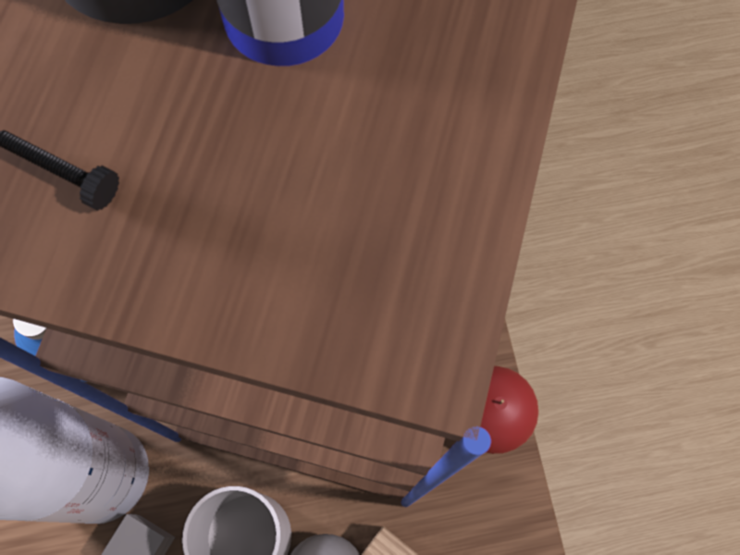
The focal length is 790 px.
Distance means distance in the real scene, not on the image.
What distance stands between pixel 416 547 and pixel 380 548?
5.6 centimetres

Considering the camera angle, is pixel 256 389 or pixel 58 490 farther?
pixel 58 490

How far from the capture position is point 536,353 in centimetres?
150.6

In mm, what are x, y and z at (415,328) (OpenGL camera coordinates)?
(15, -17, -257)

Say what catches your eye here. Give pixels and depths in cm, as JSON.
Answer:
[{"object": "bolt", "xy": [91, 183], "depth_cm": 25.7}]

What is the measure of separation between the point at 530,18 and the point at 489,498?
1.690ft

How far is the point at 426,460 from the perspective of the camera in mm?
400

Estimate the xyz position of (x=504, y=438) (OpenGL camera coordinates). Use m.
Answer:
(0.114, -0.137, -0.670)

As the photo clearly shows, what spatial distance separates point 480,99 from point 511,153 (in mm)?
24

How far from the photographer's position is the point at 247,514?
0.705 meters

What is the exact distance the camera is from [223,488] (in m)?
0.626

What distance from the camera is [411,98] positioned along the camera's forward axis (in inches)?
11.16

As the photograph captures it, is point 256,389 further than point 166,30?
Yes

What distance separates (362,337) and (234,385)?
6.82 inches

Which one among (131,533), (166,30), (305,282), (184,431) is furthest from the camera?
(184,431)

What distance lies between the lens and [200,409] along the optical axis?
0.407 metres

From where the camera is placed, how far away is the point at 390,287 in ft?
0.858

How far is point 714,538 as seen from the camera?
1.403m
